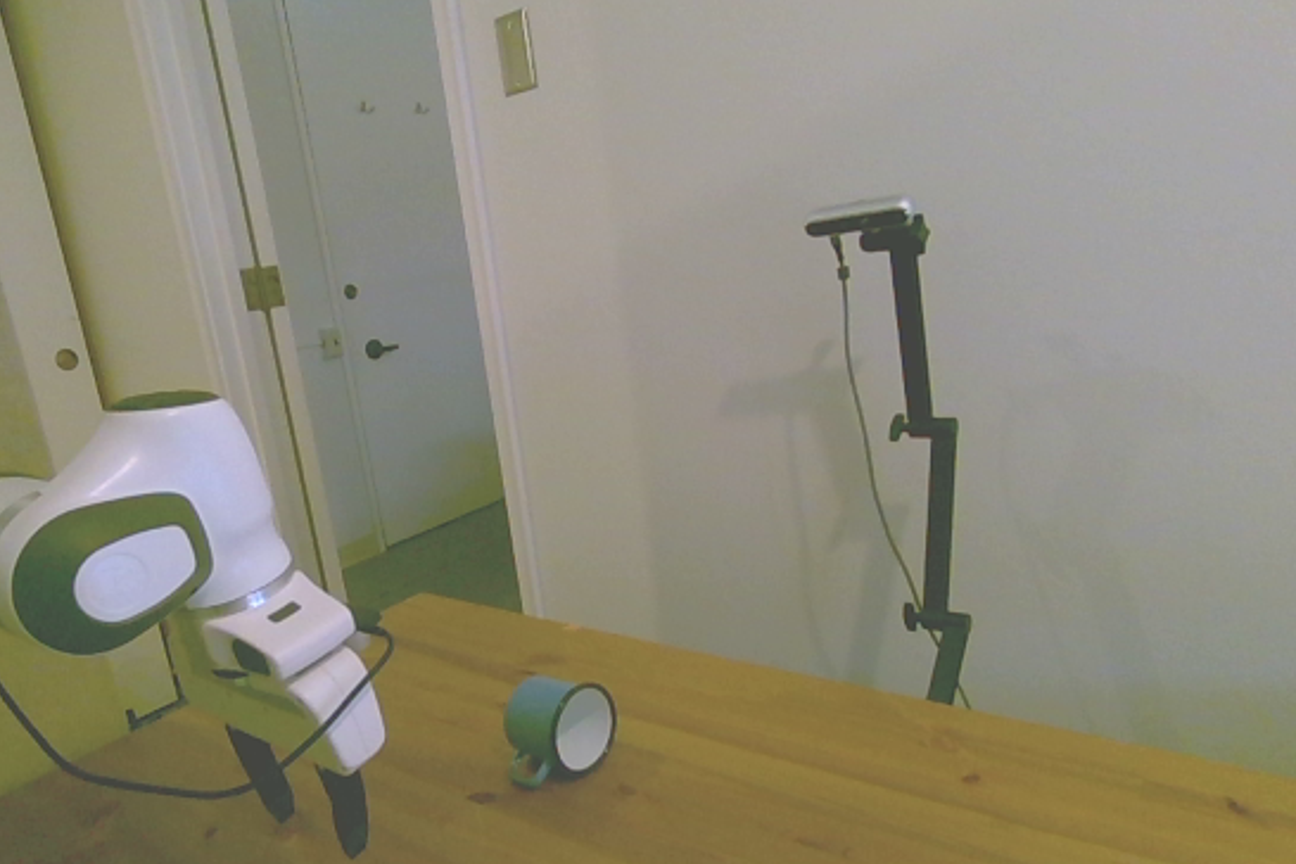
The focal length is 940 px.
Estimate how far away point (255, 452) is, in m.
0.61
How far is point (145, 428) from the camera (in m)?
0.56
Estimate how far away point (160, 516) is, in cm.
54.0
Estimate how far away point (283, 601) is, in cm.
61.9
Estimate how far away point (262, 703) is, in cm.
65.1
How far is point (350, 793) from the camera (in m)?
0.67
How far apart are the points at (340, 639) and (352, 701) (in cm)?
4.0
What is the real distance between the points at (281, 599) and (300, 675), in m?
0.06
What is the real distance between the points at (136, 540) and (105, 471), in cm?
4.8
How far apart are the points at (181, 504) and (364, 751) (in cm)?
19.7
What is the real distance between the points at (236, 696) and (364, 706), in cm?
11.9
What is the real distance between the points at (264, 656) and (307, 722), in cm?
6.2
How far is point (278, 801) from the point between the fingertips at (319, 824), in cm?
4.2
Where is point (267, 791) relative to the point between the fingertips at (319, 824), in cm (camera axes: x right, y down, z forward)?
-4.2, -2.3, 0.8
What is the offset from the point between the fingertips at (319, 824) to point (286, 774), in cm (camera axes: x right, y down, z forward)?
-3.1, -3.2, 2.0
